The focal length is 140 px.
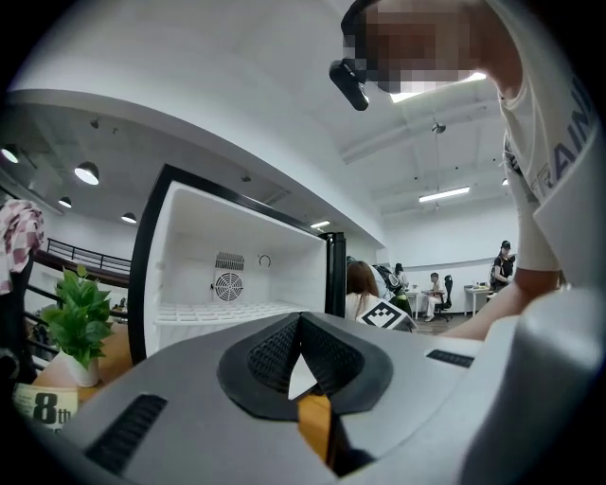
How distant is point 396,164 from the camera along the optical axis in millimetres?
2574

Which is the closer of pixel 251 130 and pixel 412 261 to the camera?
pixel 251 130

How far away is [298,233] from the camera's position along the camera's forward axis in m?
0.338

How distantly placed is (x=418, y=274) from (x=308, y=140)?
4560 millimetres

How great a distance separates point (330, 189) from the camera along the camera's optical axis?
2154mm

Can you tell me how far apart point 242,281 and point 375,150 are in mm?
3060

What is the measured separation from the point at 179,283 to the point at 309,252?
366mm

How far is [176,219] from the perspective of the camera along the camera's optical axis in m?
0.223

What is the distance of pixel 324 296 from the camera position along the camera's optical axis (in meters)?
0.372

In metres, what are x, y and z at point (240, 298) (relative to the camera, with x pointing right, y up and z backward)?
(-0.181, -0.176, -0.402)

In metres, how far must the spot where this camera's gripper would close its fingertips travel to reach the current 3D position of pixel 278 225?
0.211

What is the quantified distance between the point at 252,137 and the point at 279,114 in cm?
78.4

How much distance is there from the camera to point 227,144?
1.041 metres

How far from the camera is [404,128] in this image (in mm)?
1759

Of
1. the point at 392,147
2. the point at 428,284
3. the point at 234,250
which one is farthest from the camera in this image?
the point at 428,284

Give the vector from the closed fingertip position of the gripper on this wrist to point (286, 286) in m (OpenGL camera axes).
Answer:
(-0.053, -0.097, -0.351)

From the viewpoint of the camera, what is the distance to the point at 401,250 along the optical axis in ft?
13.012

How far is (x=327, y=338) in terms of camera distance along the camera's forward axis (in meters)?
0.075

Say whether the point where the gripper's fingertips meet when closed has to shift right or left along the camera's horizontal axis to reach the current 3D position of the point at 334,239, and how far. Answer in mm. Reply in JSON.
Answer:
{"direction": "right", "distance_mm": 92}

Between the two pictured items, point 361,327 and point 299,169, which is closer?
point 361,327

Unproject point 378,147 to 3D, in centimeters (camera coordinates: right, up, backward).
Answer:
(146.8, 177.3, -220.3)

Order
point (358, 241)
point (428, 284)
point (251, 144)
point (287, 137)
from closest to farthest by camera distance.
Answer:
point (251, 144) → point (287, 137) → point (428, 284) → point (358, 241)

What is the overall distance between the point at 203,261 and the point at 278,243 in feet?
0.714

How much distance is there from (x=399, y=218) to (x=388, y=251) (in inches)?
45.64

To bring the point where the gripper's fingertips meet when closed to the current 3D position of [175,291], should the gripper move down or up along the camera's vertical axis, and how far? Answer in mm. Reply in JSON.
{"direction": "down", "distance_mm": 69}

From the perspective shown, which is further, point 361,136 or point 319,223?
point 319,223

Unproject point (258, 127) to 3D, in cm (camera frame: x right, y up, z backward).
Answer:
(-45.6, 124.1, -127.7)
